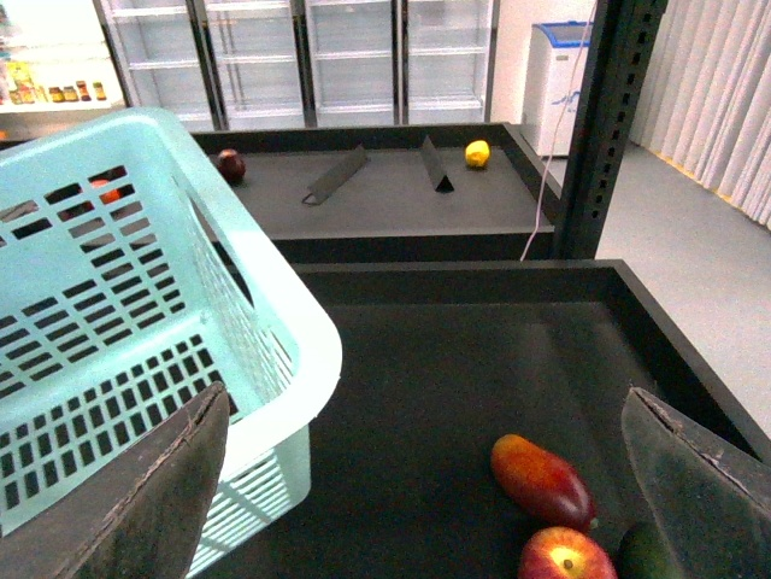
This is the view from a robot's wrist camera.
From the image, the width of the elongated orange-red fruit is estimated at 64 millimetres.
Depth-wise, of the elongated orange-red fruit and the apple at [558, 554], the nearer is the apple.
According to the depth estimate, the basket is 410 millimetres from the camera.
